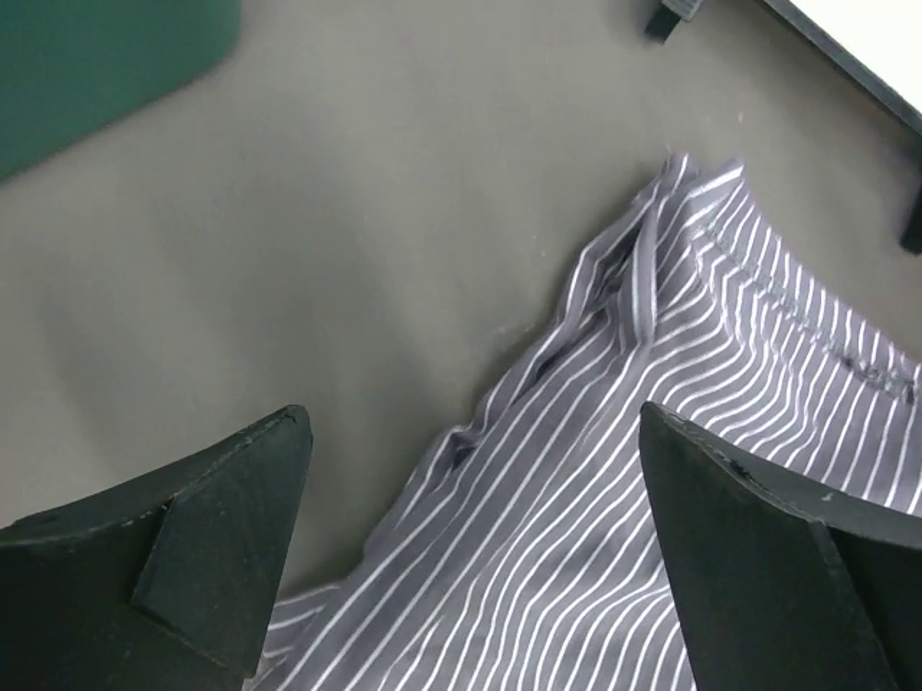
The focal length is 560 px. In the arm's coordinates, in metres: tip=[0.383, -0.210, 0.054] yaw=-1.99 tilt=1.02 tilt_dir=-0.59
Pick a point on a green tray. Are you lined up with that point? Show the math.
Green tray: pixel (81, 61)
Going straight down, the gripper lands at: (443, 418)
Offset right in the image ≈ -0.097 m
Offset up in the image ≈ 0.085 m
Image right, in the arm's axes = (cos(yaw), sin(yaw)) = (cos(-1.99), sin(-1.99)) = (-0.407, -0.913)
Image up, in the arm's axes = (-sin(yaw), cos(yaw)) = (0.913, -0.407)
Move = offset right × image right + offset up × image up = -0.097 × (-0.407, -0.913) + 0.085 × (0.913, -0.407) = (0.117, 0.054) m
Target = tip + move = (0.383, -0.210) + (0.117, 0.054) = (0.500, -0.156) m
Distance to move = √(0.117² + 0.054²) = 0.129 m
Lined up (within 0.02 m)? 0.129 ≥ 0.02, so no
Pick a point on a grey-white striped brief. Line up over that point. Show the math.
Grey-white striped brief: pixel (510, 575)
Going straight down, the gripper lands at: (443, 418)
Offset right in the image ≈ 0.023 m
Offset up in the image ≈ -0.052 m
Image right, in the arm's axes = (cos(yaw), sin(yaw)) = (cos(-1.99), sin(-1.99)) = (-0.407, -0.913)
Image up, in the arm's axes = (-sin(yaw), cos(yaw)) = (0.913, -0.407)
Move = offset right × image right + offset up × image up = 0.023 × (-0.407, -0.913) + (-0.052) × (0.913, -0.407) = (-0.057, 0.000) m
Target = tip + move = (0.383, -0.210) + (-0.057, 0.000) = (0.326, -0.210) m
Distance to move = √((-0.057)² + 0.000²) = 0.057 m
Lined up before moving (within 0.02 m)? 0.057 ≥ 0.02, so no
